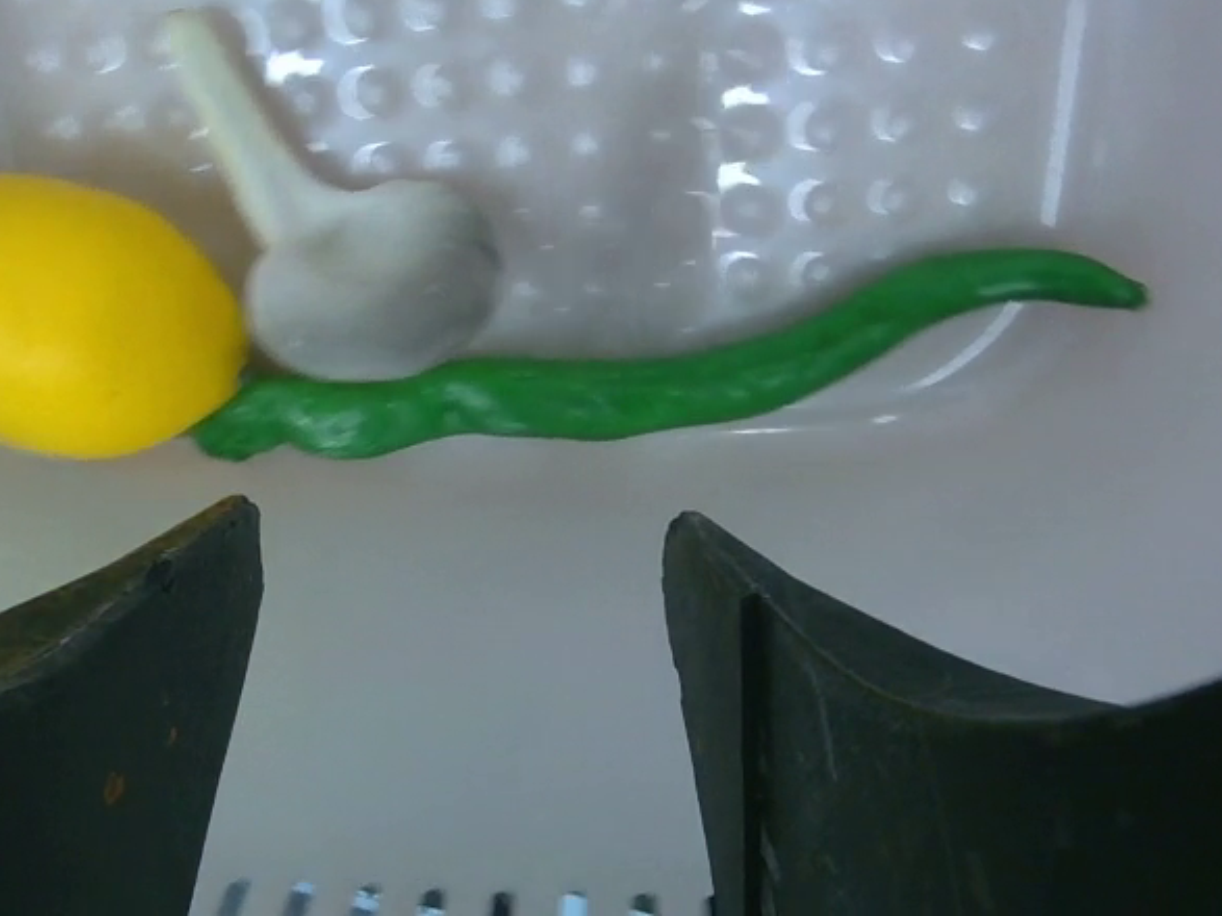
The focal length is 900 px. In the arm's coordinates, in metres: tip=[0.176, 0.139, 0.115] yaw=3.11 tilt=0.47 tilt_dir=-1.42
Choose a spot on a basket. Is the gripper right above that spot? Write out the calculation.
Basket: at (663, 84)
Going straight down, the gripper lands at: (512, 322)
Error right in the picture ≈ 0.037 m
Error up in the picture ≈ 0.061 m
Picture right, in the arm's axes = (cos(yaw), sin(yaw)) = (cos(3.11), sin(3.11)) = (-1.000, 0.032)
Picture up, in the arm's axes = (-sin(yaw), cos(yaw)) = (-0.032, -1.000)
Move = error right * picture right + error up * picture up = 0.037 * (-1.000, 0.032) + 0.061 * (-0.032, -1.000) = (-0.039, -0.060) m
Goal = tip + move = (0.176, 0.139) + (-0.039, -0.060) = (0.137, 0.079) m
Length of the move = sqrt((-0.039)^2 + (-0.060)^2) = 0.072 m
Lined up (within 0.02 m)? 0.072 >= 0.02, so no
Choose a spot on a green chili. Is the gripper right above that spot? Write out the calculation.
Green chili: at (621, 392)
Going straight down, the gripper lands at: (512, 322)
Error right in the picture ≈ 0.029 m
Error up in the picture ≈ -0.010 m
Picture right, in the arm's axes = (cos(yaw), sin(yaw)) = (cos(3.11), sin(3.11)) = (-1.000, 0.032)
Picture up, in the arm's axes = (-sin(yaw), cos(yaw)) = (-0.032, -1.000)
Move = error right * picture right + error up * picture up = 0.029 * (-1.000, 0.032) + (-0.010) * (-0.032, -1.000) = (-0.029, 0.011) m
Goal = tip + move = (0.176, 0.139) + (-0.029, 0.011) = (0.147, 0.150) m
Length of the move = sqrt((-0.029)^2 + 0.011^2) = 0.031 m
Lined up (within 0.02 m)? 0.031 >= 0.02, so no
